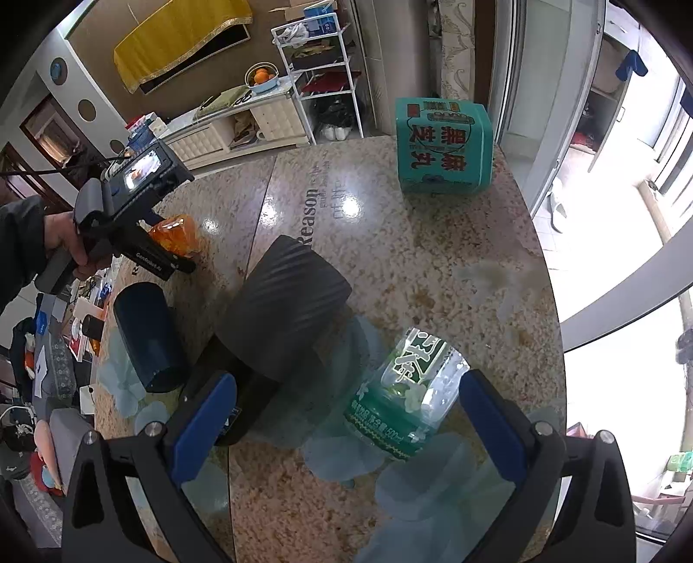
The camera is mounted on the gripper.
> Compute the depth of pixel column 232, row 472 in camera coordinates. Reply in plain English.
Estimated at 20.7 centimetres.
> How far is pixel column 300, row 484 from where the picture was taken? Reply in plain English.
19.5 centimetres from the camera.
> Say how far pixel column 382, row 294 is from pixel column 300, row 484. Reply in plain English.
I get 19.6 centimetres.
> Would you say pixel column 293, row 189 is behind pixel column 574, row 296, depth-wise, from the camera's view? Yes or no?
no
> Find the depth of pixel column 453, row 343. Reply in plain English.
The camera is 21.9 centimetres from pixel column 453, row 343.
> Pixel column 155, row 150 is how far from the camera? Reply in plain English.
Approximately 20.0 centimetres.
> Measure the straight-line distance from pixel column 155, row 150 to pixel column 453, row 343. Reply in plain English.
roughly 36.5 centimetres
